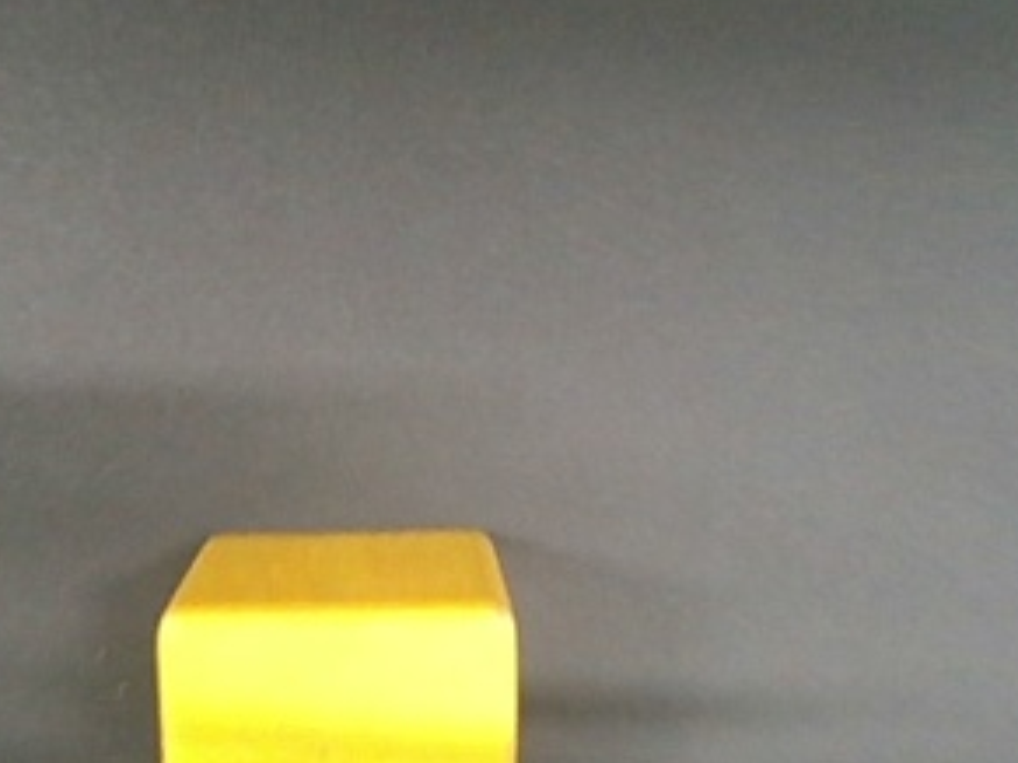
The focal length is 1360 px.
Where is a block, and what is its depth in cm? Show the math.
Location: (337, 687)
Edge pixels: (162, 740), (515, 740)
Apparent size = 515 - 162 = 353 px
True size ~ 4.8 cm
Depth = focal length * true size / apparent size = 1360 * 4.8 / 353 = 18.5 cm
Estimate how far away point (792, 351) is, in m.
0.232
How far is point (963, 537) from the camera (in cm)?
23.5
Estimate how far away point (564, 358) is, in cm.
23.2
